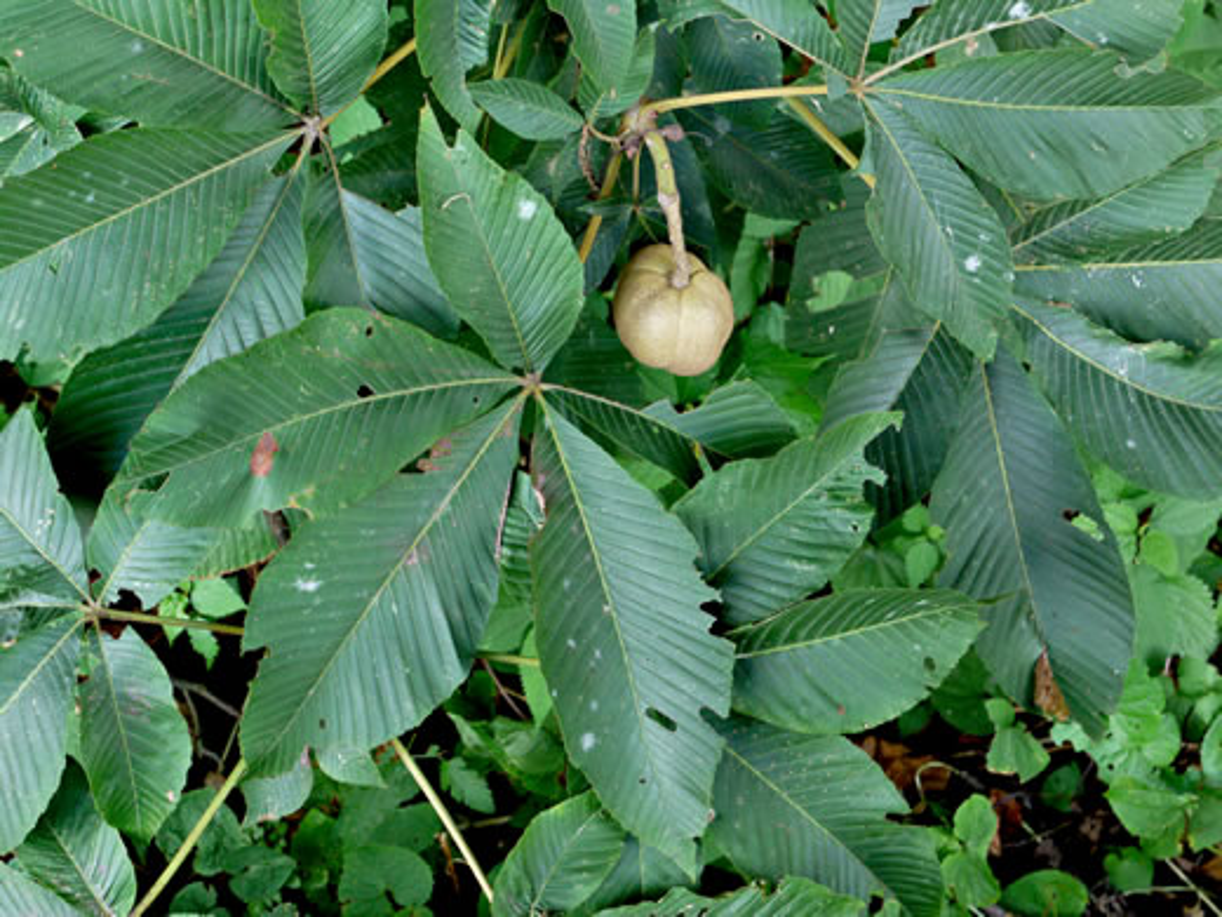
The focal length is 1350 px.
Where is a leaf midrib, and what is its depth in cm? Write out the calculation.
Pixel: (309, 417)
Opposite edges: (116, 478), (511, 379)
Apparent size = sqrt((511 - 116)^2 + (478 - 379)^2) = 407 px
Actual size: about 13.0 cm
Depth = focal length * actual size / apparent size = 1350 * 13.0 / 407 = 43.1 cm
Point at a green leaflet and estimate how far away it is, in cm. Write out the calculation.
Pixel: (626, 640)
Opposite edges: (555, 415), (682, 857)
Apparent size = sqrt((682 - 555)^2 + (857 - 415)^2) = 460 px
Actual size: about 15.2 cm
Depth = focal length * actual size / apparent size = 1350 * 15.2 / 460 = 44.6 cm
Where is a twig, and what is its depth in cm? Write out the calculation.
Pixel: (729, 97)
Opposite edges: (642, 106), (826, 88)
Apparent size = sqrt((826 - 642)^2 + (106 - 88)^2) = 185 px
Actual size: about 6.9 cm
Depth = focal length * actual size / apparent size = 1350 * 6.9 / 185 = 50.4 cm
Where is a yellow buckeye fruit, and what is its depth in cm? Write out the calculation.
Pixel: (673, 313)
Opposite edges: (628, 262), (713, 363)
Apparent size = sqrt((713 - 628)^2 + (363 - 262)^2) = 132 px
Actual size: about 5.3 cm
Depth = focal length * actual size / apparent size = 1350 * 5.3 / 132 = 54.2 cm
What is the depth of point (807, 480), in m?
0.462
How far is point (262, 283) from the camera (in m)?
0.479
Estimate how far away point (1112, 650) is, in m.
0.515
